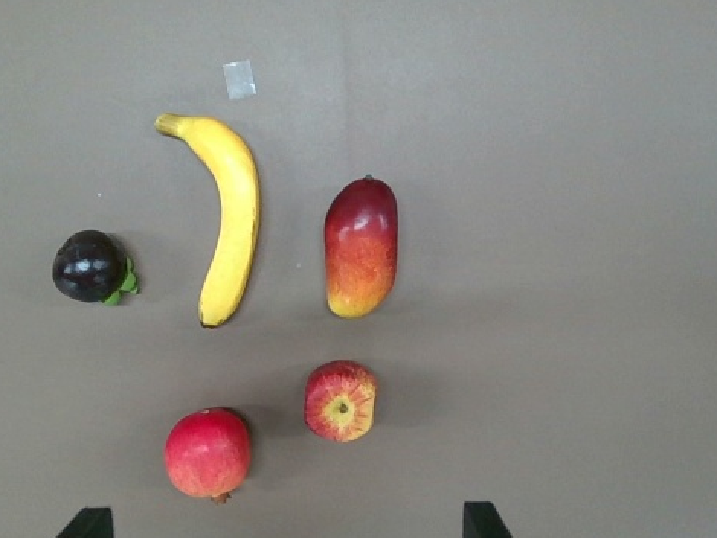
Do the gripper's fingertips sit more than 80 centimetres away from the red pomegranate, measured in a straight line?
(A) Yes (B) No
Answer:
(B) No
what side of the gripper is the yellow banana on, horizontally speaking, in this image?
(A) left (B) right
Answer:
(A) left
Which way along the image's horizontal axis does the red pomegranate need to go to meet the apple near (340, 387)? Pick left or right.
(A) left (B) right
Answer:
(B) right
